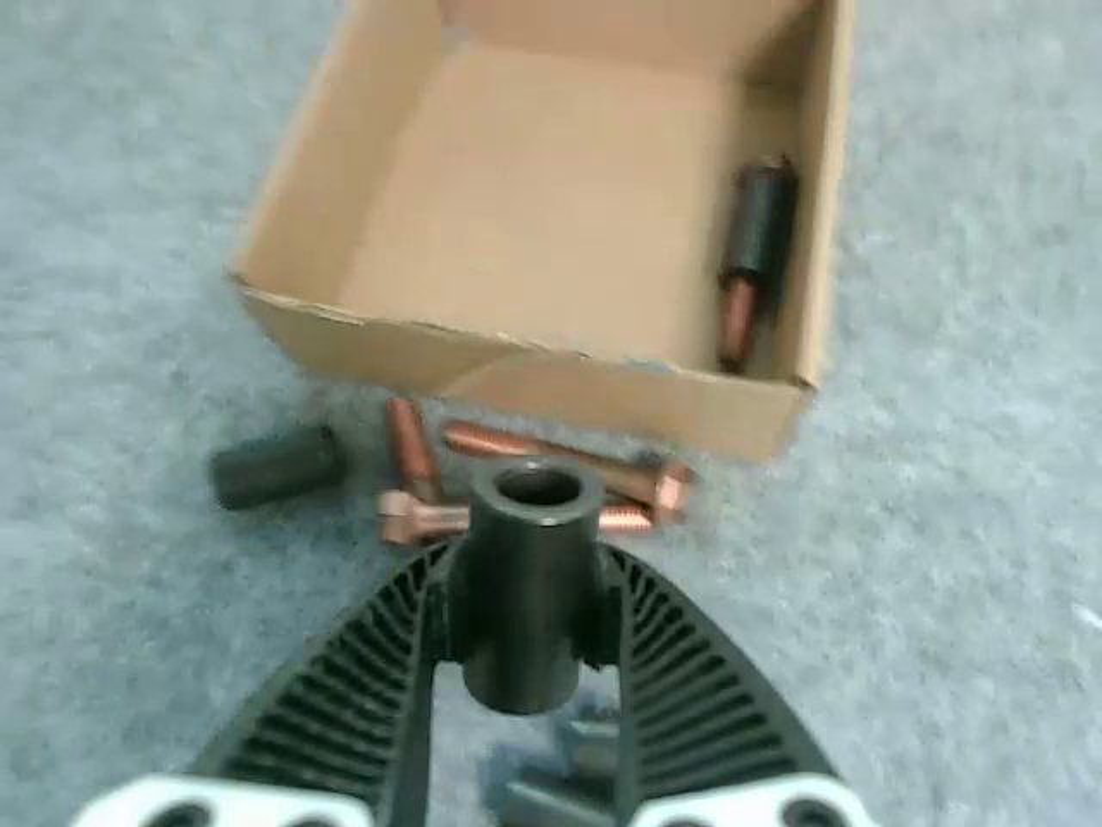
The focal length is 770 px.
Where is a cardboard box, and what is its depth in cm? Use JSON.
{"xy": [495, 202], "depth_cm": 27.7}
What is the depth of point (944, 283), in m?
0.257
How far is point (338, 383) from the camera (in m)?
0.251
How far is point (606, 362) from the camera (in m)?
0.195
